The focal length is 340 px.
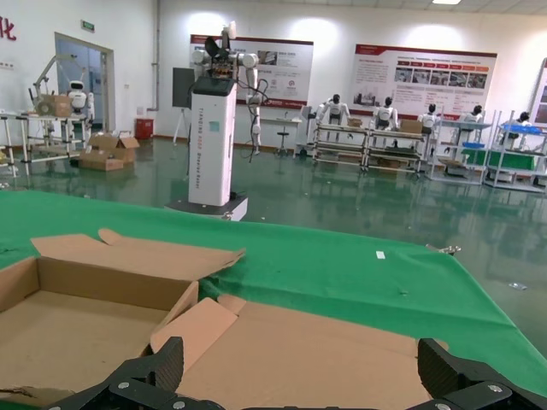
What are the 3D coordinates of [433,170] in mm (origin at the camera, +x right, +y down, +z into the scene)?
(2970, -687, 6253)

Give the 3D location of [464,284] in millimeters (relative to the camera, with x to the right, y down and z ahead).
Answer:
(346, 143, 608)

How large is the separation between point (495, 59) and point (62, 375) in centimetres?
774.4

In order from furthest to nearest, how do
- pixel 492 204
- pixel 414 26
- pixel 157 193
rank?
1. pixel 414 26
2. pixel 492 204
3. pixel 157 193

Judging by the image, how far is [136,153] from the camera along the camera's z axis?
230.75 inches

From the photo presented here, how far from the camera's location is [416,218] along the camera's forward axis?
3.761 metres

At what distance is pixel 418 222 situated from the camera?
3.638 meters

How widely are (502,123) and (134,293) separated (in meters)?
7.369

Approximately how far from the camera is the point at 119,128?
6404 millimetres

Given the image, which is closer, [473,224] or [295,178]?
[473,224]

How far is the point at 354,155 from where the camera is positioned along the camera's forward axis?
21.445ft

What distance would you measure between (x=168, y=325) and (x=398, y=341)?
11.35 inches

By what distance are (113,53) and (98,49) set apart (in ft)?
0.837

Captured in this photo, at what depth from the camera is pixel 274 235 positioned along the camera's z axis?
77.0 centimetres

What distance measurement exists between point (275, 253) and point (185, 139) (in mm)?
6933

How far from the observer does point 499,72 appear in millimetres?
6138

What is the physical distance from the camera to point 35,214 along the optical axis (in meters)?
0.764

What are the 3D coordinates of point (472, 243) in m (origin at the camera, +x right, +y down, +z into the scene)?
(1.875, 0.344, 3.166)

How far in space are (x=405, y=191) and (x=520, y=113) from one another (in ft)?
11.163

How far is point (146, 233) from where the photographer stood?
0.730 metres

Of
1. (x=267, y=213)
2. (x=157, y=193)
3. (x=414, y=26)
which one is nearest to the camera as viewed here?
(x=267, y=213)

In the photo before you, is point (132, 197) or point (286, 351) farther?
point (132, 197)

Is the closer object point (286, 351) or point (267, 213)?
point (286, 351)
